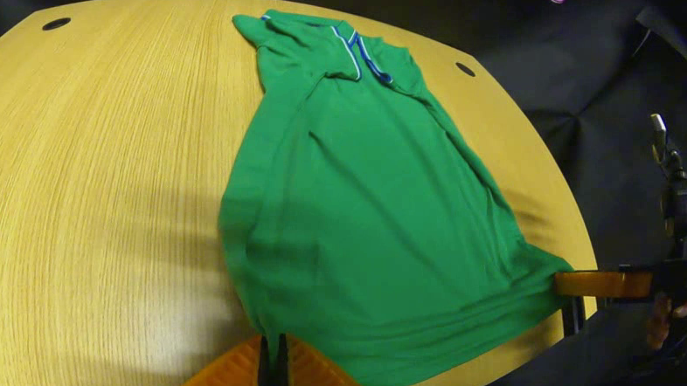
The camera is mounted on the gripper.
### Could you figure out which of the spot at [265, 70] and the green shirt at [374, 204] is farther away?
the spot at [265, 70]

